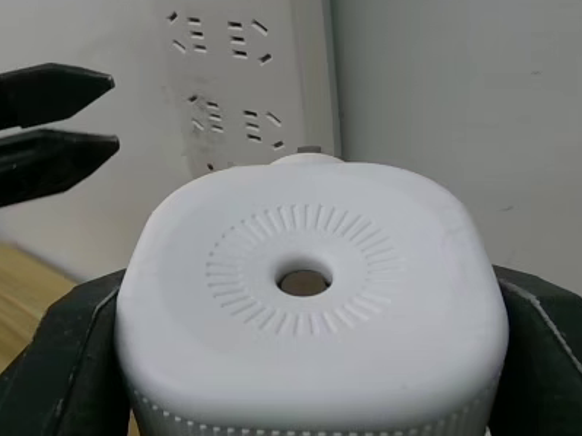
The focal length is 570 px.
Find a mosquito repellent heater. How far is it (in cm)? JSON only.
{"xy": [309, 341], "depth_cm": 7.3}
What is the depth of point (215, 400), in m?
0.068
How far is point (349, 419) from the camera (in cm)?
6.6
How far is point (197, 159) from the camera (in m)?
0.334
